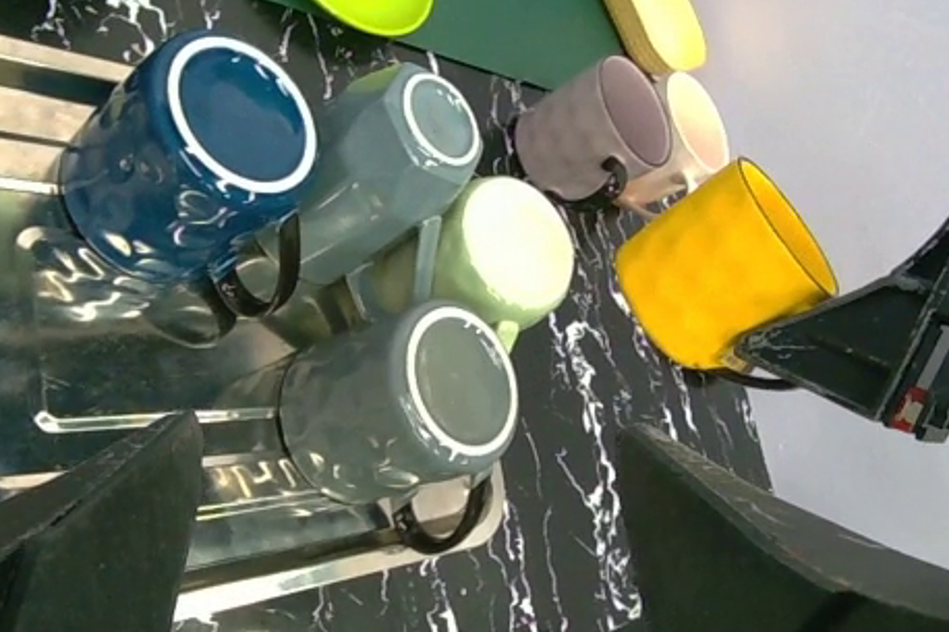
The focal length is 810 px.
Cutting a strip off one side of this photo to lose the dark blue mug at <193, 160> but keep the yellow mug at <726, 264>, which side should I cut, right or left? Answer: left
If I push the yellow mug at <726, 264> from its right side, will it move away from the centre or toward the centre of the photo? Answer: toward the centre
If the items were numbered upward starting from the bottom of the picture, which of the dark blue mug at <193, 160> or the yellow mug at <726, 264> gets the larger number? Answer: the dark blue mug
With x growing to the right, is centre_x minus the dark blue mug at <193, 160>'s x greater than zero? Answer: yes
